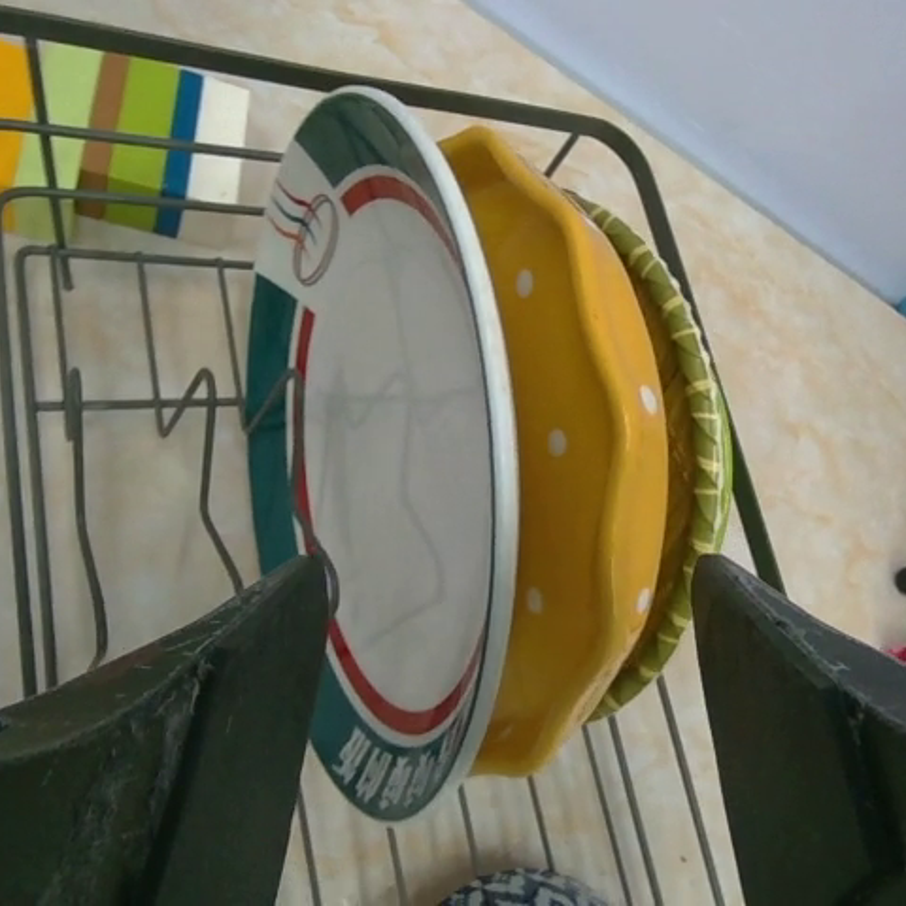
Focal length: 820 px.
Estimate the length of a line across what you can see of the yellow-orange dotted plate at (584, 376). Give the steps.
True span ≈ 13.6 cm
Edges: (548, 182), (576, 728)
Span in the image = √((576 - 548)² + (728 - 182)²) = 547 px
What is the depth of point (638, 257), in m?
0.22
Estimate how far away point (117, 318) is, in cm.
32.3
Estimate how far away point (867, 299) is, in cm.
59.8
